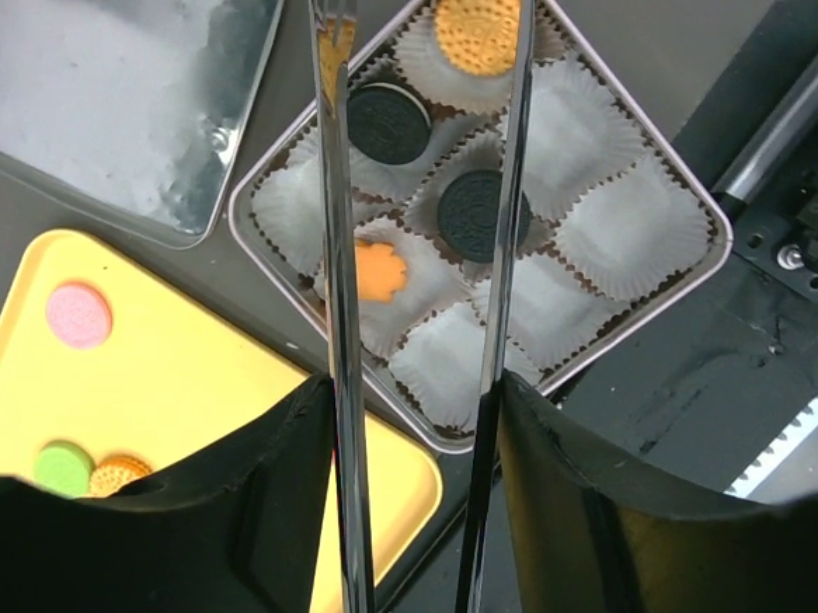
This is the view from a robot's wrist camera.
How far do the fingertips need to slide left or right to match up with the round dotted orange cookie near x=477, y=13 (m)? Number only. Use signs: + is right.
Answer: 0.03
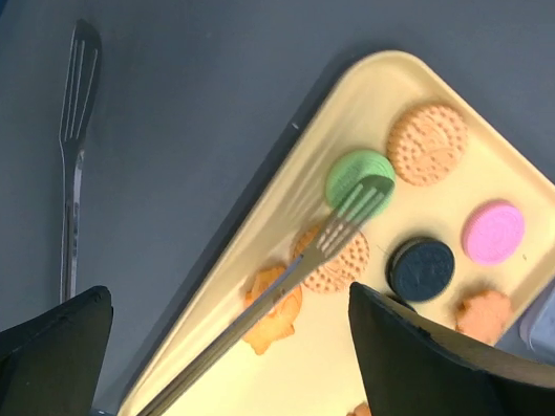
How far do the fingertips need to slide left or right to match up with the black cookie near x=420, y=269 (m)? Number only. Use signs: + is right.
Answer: 0.13
